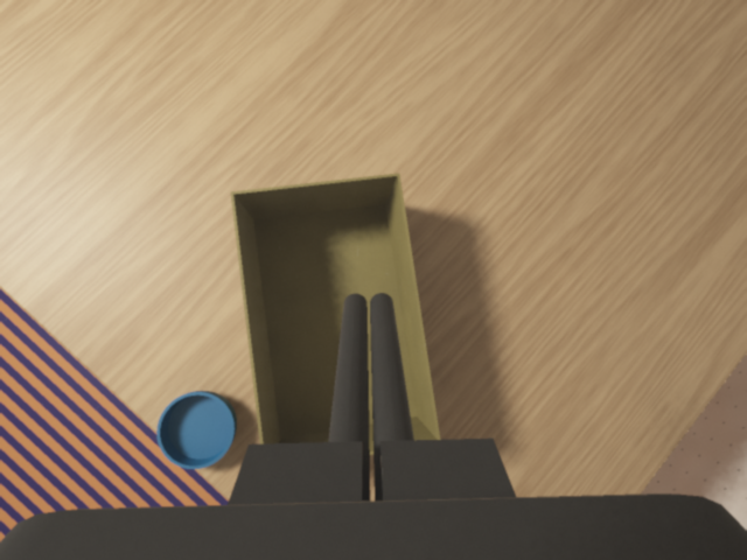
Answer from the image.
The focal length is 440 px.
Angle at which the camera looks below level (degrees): 82 deg
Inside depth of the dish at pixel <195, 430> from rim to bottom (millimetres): 13mm
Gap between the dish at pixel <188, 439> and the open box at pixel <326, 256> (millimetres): 27mm
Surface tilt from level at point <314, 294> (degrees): 0 deg
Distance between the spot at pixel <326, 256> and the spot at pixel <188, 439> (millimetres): 172mm
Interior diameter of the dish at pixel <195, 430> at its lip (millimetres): 50mm
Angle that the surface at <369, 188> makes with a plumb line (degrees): 0 deg
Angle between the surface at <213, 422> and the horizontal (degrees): 0 deg
